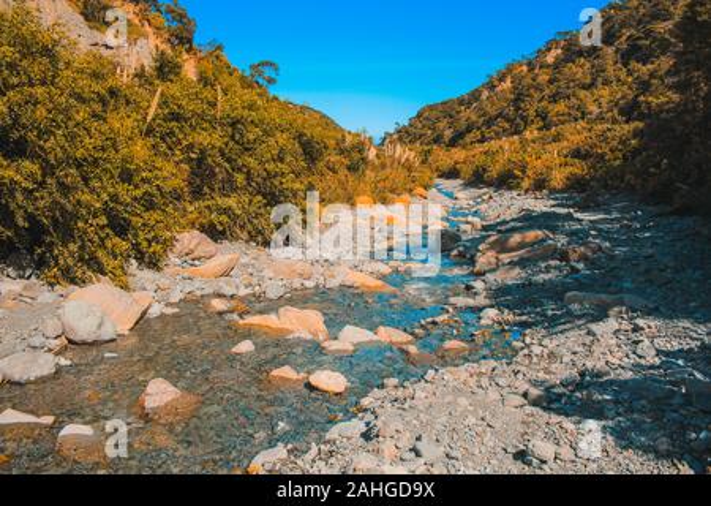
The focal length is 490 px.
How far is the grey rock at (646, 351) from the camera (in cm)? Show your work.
Opposite edges: (634, 351), (656, 351)
True size: about 35.8 cm
Apparent size = 656 - 634 = 22 px
Depth = focal length * true size / apparent size = 490 * 35.8 / 22 = 797.4 cm
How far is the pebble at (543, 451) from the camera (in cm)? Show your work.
Opposite edges: (526, 447), (555, 456)
True size: about 34.8 cm
Apparent size = sqrt((555 - 526)^2 + (456 - 447)^2) = 30 px
Depth = focal length * true size / apparent size = 490 * 34.8 / 30 = 568.4 cm
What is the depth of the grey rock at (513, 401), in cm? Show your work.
Opposite edges: (503, 398), (527, 403)
True size: about 35.1 cm
Apparent size = sqrt((527 - 503)^2 + (403 - 398)^2) = 25 px
Depth = focal length * true size / apparent size = 490 * 35.1 / 25 = 688.0 cm
